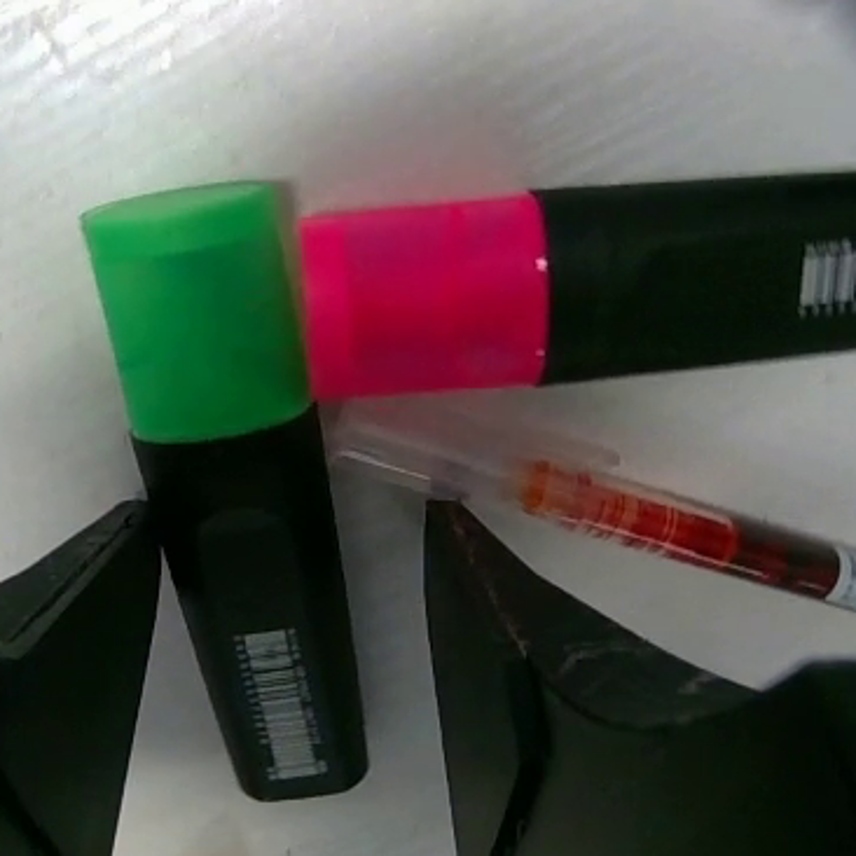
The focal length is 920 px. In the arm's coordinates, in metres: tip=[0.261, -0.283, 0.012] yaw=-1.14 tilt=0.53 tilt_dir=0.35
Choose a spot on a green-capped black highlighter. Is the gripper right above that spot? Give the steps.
Green-capped black highlighter: at (228, 513)
Where the gripper would land: (288, 519)
Gap right in the picture ≈ -0.008 m
Gap up in the picture ≈ 0.009 m
Picture right, in the arm's axes = (cos(yaw), sin(yaw)) = (cos(-1.14), sin(-1.14)) = (0.418, -0.909)
Picture up, in the arm's axes = (-sin(yaw), cos(yaw)) = (0.909, 0.418)
Move = gap right × picture right + gap up × picture up = -0.008 × (0.418, -0.909) + 0.009 × (0.909, 0.418) = (0.005, 0.011) m
Goal = tip + move = (0.261, -0.283) + (0.005, 0.011) = (0.266, -0.272) m
Length of the move = √(0.005² + 0.011²) = 0.012 m
Lined up (within 0.02 m)? 0.012 < 0.02, so yes
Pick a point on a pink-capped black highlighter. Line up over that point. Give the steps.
Pink-capped black highlighter: at (691, 288)
Where the gripper would land: (288, 519)
Gap right in the picture ≈ 0.054 m
Gap up in the picture ≈ 0.041 m
Picture right, in the arm's axes = (cos(yaw), sin(yaw)) = (cos(-1.14), sin(-1.14)) = (0.418, -0.909)
Picture up, in the arm's axes = (-sin(yaw), cos(yaw)) = (0.909, 0.418)
Move = gap right × picture right + gap up × picture up = 0.054 × (0.418, -0.909) + 0.041 × (0.909, 0.418) = (0.060, -0.032) m
Goal = tip + move = (0.261, -0.283) + (0.060, -0.032) = (0.321, -0.315) m
Length of the move = √(0.060² + (-0.032)²) = 0.068 m
Already lined up (within 0.02 m)? 0.068 ≥ 0.02, so no
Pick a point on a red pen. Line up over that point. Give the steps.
Red pen: at (714, 539)
Where the gripper would land: (288, 519)
Gap right in the picture ≈ 0.069 m
Gap up in the picture ≈ -0.002 m
Picture right, in the arm's axes = (cos(yaw), sin(yaw)) = (cos(-1.14), sin(-1.14)) = (0.418, -0.909)
Picture up, in the arm's axes = (-sin(yaw), cos(yaw)) = (0.909, 0.418)
Move = gap right × picture right + gap up × picture up = 0.069 × (0.418, -0.909) + (-0.002) × (0.909, 0.418) = (0.027, -0.064) m
Goal = tip + move = (0.261, -0.283) + (0.027, -0.064) = (0.288, -0.347) m
Length of the move = √(0.027² + (-0.064)²) = 0.069 m
Already lined up (within 0.02 m)? 0.069 ≥ 0.02, so no
